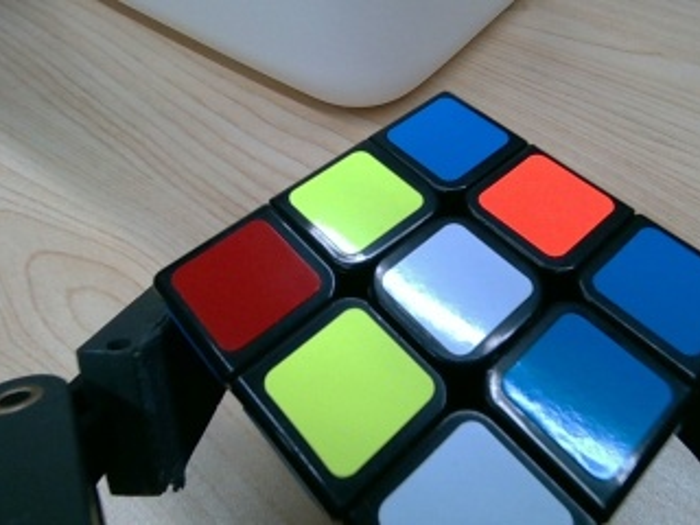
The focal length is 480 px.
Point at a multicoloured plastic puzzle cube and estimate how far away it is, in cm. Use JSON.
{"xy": [456, 318], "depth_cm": 6.6}
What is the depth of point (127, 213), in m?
0.162
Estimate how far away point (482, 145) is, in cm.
8.2
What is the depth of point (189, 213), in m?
0.162
